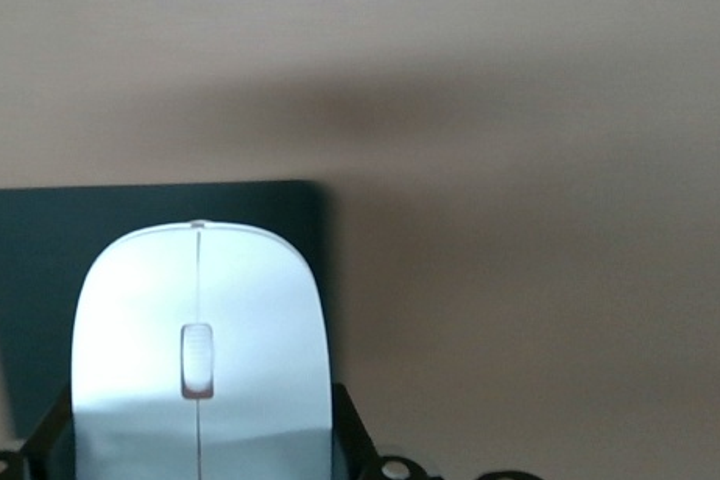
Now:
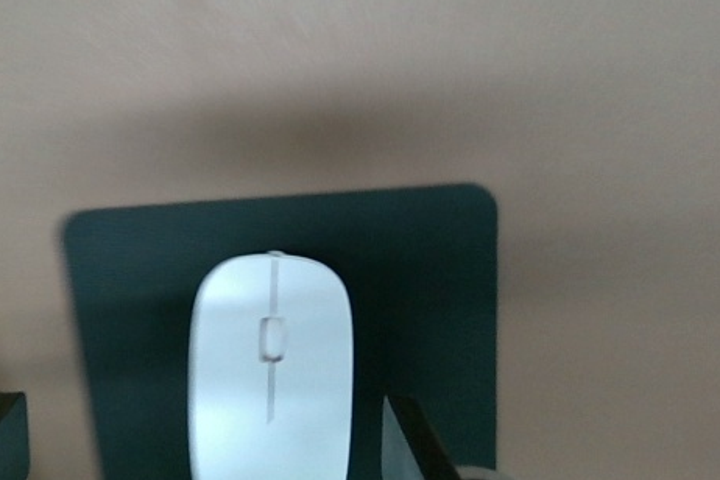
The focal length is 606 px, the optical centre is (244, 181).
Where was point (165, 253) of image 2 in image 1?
[54, 228]
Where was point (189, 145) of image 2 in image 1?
[70, 136]
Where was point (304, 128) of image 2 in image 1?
[167, 124]
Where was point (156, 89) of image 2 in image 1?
[40, 86]
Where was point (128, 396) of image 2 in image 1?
[28, 349]
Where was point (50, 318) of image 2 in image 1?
out of view
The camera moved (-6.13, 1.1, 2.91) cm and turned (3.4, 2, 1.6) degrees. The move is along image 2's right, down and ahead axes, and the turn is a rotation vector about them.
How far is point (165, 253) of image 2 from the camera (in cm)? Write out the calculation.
Same point in image 1: (54, 228)
Lens distortion: small
Without the rotation = (54, 228) rotated by (-3.4, -2, -1.6) degrees = (31, 271)
Disparity in x = 31 - 165 = -134 px
Pixels from centre = 31 - 244 = -213 px
Depth = (focal length * move right - pixels from centre * move ahead) / disparity = (606 * (-6.13) - (-213) * 2.91) / (-134) = (-3714.78 - (-619.83)) / (-134) = -3094.95 / (-134) = 23.1 cm
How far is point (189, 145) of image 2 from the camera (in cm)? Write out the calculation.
Same point in image 1: (70, 136)
Lens distortion: small
Without the rotation = (70, 136) rotated by (-3.4, -2, -1.6) degrees = (47, 177)
Disparity in x = 47 - 189 = -142 px
Pixels from centre = 47 - 244 = -197 px
Depth = (focal length * move right - pixels from centre * move ahead) / disparity = (606 * (-6.13) - (-197) * 2.91) / (-142) = (-3714.78 - (-573.27)) / (-142) = -3141.51 / (-142) = 22.1 cm
